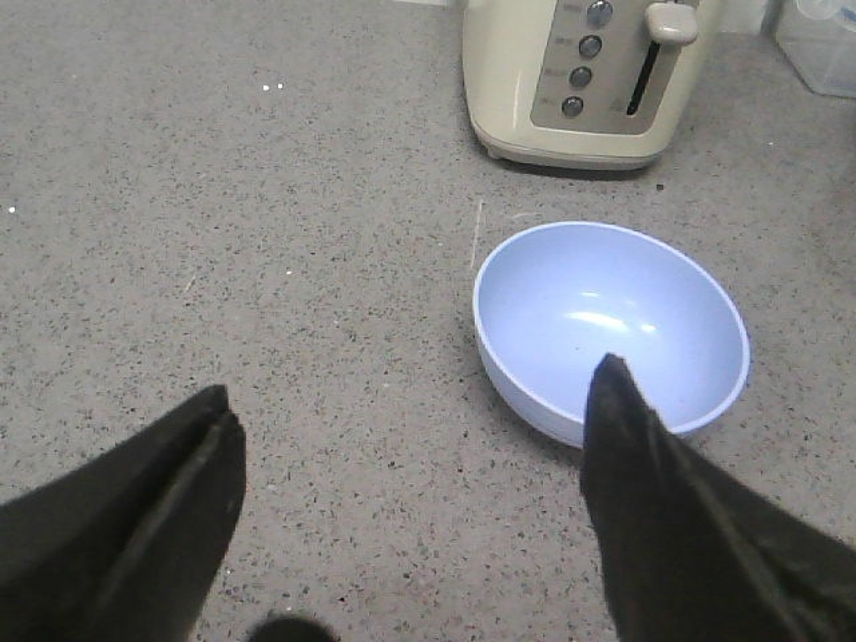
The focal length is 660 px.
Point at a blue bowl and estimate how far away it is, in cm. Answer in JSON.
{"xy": [569, 293], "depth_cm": 37.9}
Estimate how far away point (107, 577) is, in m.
0.07
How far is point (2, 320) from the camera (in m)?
0.36
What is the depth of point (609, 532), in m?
0.10
